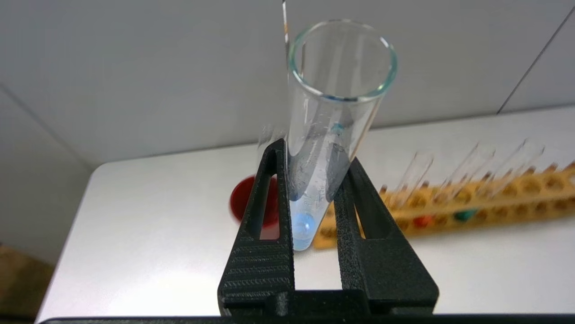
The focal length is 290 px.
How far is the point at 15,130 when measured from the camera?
1.560 ft

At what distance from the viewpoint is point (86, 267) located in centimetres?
43.6

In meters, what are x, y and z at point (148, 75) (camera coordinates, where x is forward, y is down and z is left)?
(0.419, -0.122, 0.198)

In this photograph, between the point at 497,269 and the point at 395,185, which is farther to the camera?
the point at 395,185

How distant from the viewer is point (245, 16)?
36.6 centimetres

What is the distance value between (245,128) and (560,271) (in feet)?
1.657

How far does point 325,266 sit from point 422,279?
1.193 feet

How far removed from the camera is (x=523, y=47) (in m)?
0.432

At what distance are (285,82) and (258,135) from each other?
0.128m

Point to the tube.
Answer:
(330,130)

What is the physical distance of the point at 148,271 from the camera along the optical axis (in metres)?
0.426

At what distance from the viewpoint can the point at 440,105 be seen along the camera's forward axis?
0.515m

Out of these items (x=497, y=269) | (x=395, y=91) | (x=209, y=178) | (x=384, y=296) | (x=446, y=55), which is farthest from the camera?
(x=209, y=178)

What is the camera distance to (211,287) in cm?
40.6

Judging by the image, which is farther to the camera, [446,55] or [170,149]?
[170,149]

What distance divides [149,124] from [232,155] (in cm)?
15.3

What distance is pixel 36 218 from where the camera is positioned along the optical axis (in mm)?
713

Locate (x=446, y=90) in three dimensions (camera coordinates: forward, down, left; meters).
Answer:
(0.489, -0.118, -0.275)
